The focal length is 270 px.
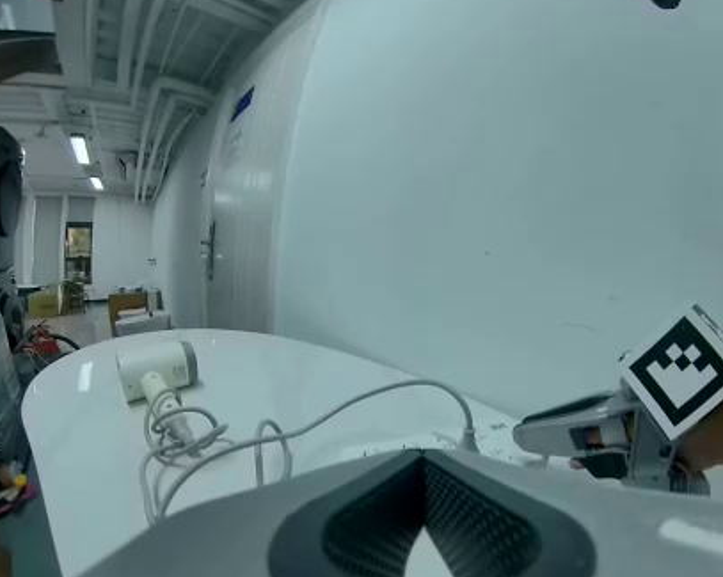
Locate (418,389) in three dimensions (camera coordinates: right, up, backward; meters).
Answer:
(0.096, -0.177, -0.439)

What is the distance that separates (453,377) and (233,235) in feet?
3.841

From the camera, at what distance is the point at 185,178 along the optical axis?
2299 millimetres

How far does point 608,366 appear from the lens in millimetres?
258

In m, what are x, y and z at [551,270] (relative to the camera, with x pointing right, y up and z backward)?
(0.268, 0.031, -0.324)

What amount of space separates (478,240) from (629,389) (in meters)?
0.321

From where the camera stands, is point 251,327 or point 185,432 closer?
point 185,432

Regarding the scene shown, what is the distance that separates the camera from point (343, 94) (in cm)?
66.9

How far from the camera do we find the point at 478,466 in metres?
0.076

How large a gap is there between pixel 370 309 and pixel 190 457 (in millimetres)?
419

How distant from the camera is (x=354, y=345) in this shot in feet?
2.030

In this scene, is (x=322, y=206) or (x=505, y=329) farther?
(x=322, y=206)

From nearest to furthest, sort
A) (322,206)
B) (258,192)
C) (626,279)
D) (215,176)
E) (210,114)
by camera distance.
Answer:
(626,279) < (322,206) < (258,192) < (215,176) < (210,114)

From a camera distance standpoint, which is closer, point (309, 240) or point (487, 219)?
point (487, 219)

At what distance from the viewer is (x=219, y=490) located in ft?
0.678

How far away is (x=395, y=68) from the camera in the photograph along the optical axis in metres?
0.543

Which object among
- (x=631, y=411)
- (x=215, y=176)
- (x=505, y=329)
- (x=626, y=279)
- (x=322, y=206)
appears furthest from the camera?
(x=215, y=176)

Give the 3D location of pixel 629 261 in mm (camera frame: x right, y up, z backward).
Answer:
(343, 45, -245)

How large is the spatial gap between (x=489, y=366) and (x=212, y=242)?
158.5cm

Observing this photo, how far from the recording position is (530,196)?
0.346 metres

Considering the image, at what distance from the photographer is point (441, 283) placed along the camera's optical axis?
45.7 cm

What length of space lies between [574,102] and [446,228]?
295mm

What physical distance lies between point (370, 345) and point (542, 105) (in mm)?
557
